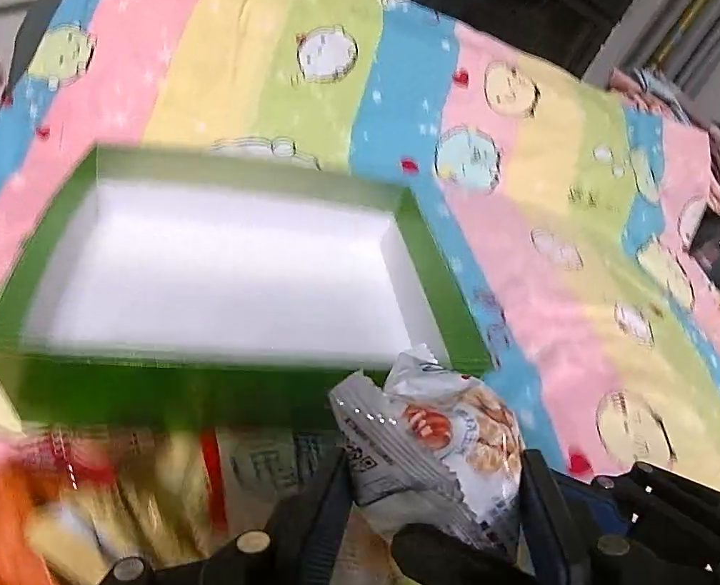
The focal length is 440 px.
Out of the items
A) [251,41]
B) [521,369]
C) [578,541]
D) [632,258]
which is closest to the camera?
[578,541]

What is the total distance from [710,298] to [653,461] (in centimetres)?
55.0

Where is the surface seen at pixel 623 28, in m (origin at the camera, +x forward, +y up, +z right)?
(1.100, 0.949, 0.825)

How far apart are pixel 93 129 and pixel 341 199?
29.4cm

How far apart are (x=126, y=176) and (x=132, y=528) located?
10.37 inches

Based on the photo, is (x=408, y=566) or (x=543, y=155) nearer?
(x=408, y=566)

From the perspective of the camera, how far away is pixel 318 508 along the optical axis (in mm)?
86

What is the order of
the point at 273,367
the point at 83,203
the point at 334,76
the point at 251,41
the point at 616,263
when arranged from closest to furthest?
the point at 273,367 → the point at 83,203 → the point at 251,41 → the point at 334,76 → the point at 616,263

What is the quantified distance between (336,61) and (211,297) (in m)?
0.35

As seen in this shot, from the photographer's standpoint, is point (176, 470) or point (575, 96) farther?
point (575, 96)

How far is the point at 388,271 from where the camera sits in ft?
1.25

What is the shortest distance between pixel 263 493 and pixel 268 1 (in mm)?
522

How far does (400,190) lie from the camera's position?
0.37 m

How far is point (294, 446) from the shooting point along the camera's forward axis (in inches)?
8.41

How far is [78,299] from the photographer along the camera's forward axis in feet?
0.85

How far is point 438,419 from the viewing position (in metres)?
0.10

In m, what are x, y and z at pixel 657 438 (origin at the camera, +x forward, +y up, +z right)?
(0.324, -0.133, 0.276)

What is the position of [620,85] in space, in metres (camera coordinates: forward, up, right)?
(0.751, 0.474, 0.530)

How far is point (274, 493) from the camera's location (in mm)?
178

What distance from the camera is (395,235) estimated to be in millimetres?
374

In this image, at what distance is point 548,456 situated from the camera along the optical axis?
0.28m

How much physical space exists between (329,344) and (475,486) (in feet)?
0.71

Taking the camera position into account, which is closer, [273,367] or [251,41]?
[273,367]
